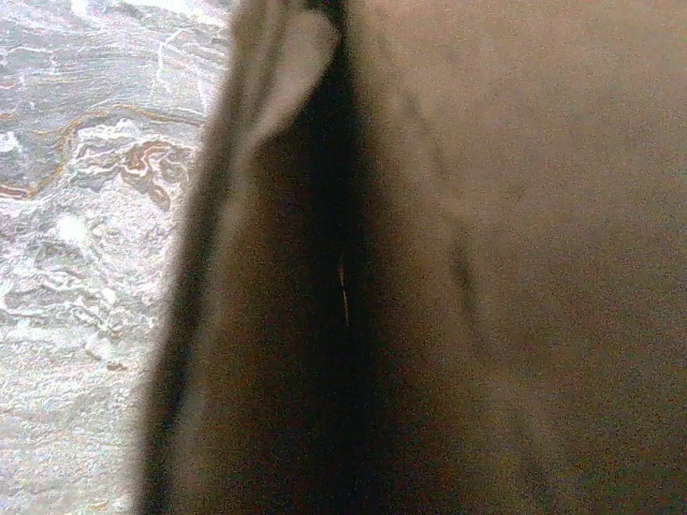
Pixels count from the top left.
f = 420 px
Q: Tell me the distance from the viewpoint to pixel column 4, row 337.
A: about 0.242 meters
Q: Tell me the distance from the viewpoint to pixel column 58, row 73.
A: about 0.273 meters
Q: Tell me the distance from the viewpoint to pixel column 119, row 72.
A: about 0.289 meters
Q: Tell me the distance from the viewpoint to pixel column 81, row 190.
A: about 0.269 meters
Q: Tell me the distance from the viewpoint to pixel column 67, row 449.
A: about 0.247 meters
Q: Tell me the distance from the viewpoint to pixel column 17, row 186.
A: about 0.255 meters
